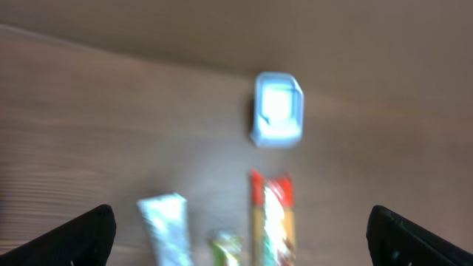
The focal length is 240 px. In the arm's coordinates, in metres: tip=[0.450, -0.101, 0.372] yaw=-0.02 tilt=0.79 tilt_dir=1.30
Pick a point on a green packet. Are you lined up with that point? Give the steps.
Green packet: at (225, 242)
Spot straight below the gripper: (186, 210)
Error right in the image ≈ 0.076 m
Error up in the image ≈ -0.057 m
Image right, in the arm's axes = (cos(yaw), sin(yaw)) = (cos(-0.02), sin(-0.02)) = (1.000, -0.020)
Image up, in the arm's axes = (-sin(yaw), cos(yaw)) = (0.020, 1.000)
Move = error right × image right + error up × image up = 0.076 × (1.000, -0.020) + (-0.057) × (0.020, 1.000) = (0.075, -0.059) m
Target = tip + move = (0.450, -0.101) + (0.075, -0.059) = (0.525, -0.160) m
Length of the move = √(0.075² + (-0.059)²) = 0.095 m
Lined up (within 0.02 m)? 0.095 ≥ 0.02, so no
